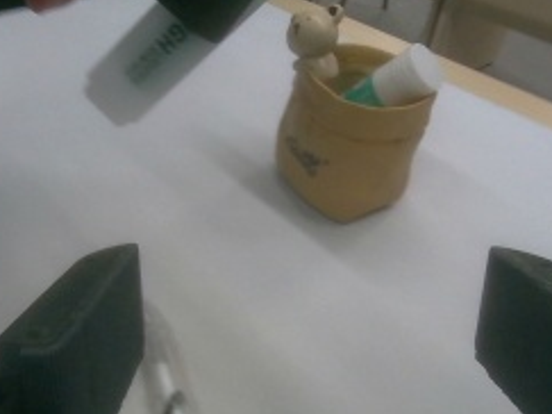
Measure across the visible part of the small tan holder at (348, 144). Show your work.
Actual size ≈ 10.2 cm
Edges: (322, 213), (378, 50)
Size in the image = √((378 - 322)² + (213 - 50)²) = 172 px
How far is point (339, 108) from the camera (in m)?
0.246
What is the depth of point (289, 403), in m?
0.208
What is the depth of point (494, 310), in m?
0.094
